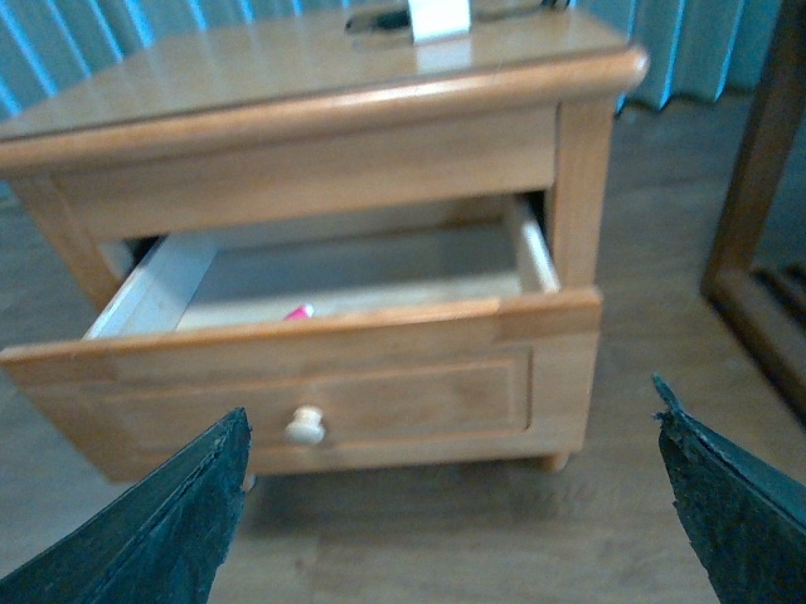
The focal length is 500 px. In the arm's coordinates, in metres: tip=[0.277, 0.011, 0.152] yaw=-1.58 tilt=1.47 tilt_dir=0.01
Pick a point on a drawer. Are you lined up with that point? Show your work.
Drawer: pixel (378, 378)
Spot straight below the gripper: below the picture
Gap right in the picture ≈ -0.048 m
Gap up in the picture ≈ 0.164 m
Picture right, in the arm's axes = (cos(yaw), sin(yaw)) = (cos(-1.58), sin(-1.58)) = (-0.009, -1.000)
Picture up, in the arm's axes = (-sin(yaw), cos(yaw)) = (1.000, -0.009)
Move = gap right * picture right + gap up * picture up = -0.048 * (-0.009, -1.000) + 0.164 * (1.000, -0.009) = (0.164, 0.047) m
New position = tip + move = (0.277, 0.011) + (0.164, 0.047) = (0.441, 0.058) m
Distance to move = sqrt(0.164^2 + 0.047^2) = 0.171 m
Lined up (within 0.02 m)? 0.171 >= 0.02, so no
